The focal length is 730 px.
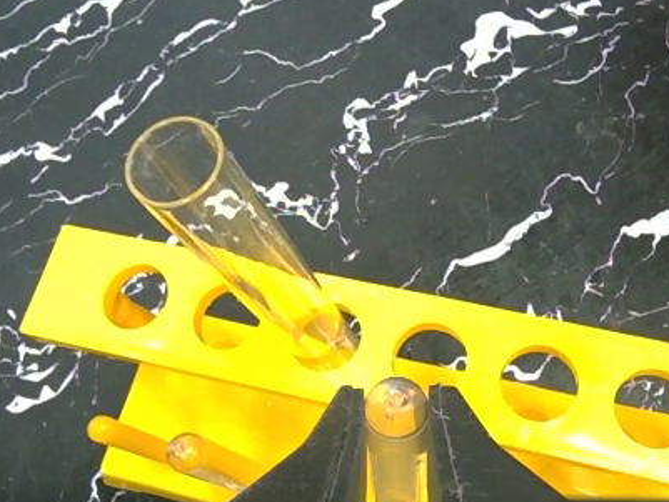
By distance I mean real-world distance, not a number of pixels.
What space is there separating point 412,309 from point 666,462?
3.19 inches

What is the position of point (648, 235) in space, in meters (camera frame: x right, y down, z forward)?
(0.135, -0.007, 0.299)

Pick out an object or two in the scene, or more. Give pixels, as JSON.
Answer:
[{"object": "clear glass tube", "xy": [396, 437]}]

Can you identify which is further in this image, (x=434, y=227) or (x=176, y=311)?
(x=434, y=227)

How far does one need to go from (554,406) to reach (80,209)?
257 mm

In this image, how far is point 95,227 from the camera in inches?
14.17

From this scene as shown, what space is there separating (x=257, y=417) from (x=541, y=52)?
0.22m

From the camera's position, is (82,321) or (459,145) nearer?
(82,321)

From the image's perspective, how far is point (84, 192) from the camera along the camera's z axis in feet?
1.21

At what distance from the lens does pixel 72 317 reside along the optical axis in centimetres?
23.4

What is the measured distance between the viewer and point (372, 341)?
21.0 cm

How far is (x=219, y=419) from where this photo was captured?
0.29 metres

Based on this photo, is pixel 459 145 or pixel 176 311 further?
pixel 459 145

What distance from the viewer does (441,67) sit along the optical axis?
1.172 feet

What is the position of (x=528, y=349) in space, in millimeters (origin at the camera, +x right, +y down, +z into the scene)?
(55, 28, 200)

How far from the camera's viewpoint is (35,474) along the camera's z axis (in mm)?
314

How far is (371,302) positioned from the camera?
8.45 inches

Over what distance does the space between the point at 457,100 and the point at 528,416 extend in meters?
0.19
